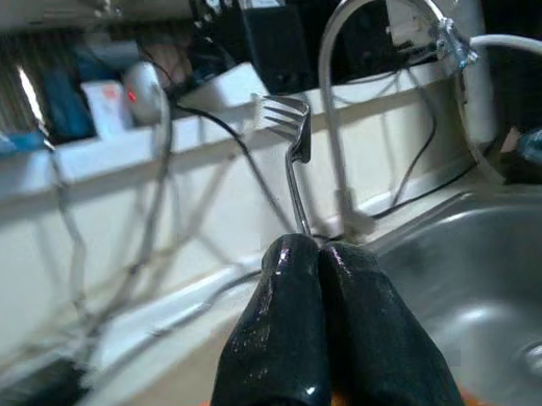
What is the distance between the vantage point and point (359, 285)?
7.3 centimetres

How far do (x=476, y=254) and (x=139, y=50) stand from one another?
58.1 cm

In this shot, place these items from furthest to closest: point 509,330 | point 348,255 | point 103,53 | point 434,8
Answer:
point 509,330, point 103,53, point 434,8, point 348,255

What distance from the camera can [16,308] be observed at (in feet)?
1.42

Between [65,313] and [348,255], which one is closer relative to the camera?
[348,255]

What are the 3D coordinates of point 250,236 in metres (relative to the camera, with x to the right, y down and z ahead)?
(-0.029, 0.050, 0.595)

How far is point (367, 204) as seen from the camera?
0.72 metres

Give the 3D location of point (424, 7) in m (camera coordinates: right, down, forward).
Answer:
(0.155, -0.196, 0.424)

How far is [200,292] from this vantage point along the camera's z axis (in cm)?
54.8

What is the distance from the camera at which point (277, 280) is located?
0.07 m

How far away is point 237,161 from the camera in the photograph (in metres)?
0.57

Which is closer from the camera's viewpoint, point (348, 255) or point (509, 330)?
point (348, 255)

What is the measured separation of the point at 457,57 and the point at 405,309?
414 millimetres

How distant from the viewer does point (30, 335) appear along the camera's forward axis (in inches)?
17.35

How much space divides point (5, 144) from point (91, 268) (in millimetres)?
158

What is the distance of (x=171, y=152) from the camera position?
49.8cm

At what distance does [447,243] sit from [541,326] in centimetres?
18.2

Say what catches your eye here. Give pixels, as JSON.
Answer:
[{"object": "fork", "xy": [294, 143]}]
